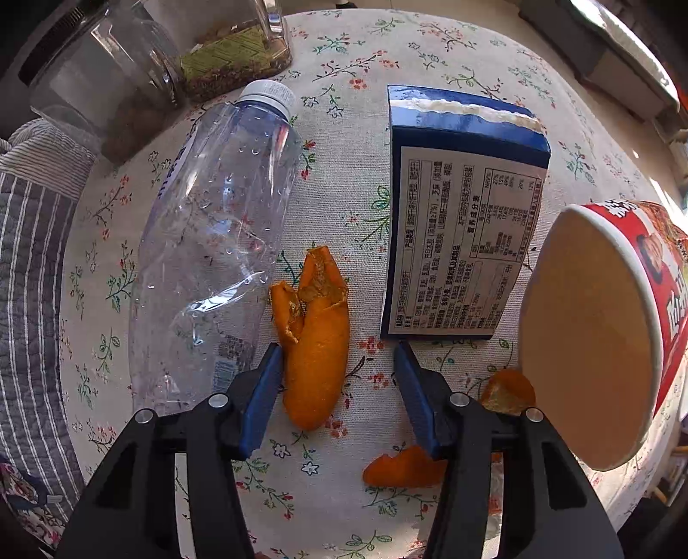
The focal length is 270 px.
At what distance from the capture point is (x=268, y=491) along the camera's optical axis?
4.47 inches

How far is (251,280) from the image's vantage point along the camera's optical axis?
10.5 cm

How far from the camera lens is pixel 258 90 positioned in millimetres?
102

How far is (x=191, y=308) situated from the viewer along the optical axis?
0.295 ft

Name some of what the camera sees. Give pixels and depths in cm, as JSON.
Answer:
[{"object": "orange peel", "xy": [316, 340], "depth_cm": 10.5}, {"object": "desk", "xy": [353, 129], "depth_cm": 13.4}]

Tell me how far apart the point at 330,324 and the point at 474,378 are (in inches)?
3.03

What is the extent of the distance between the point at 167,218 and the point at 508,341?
0.167 meters

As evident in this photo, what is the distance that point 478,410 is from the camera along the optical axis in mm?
67

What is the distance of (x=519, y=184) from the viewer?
6.0cm

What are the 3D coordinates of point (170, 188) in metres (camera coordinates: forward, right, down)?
(0.090, -0.071, -0.041)

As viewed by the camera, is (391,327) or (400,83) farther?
(400,83)

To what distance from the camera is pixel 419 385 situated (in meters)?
0.085

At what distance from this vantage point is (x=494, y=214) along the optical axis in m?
0.069

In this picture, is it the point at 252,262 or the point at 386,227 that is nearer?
the point at 252,262

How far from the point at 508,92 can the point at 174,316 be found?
253mm

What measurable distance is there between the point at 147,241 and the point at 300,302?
7.3 cm

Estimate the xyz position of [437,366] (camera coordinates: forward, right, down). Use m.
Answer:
(0.116, 0.047, 0.039)
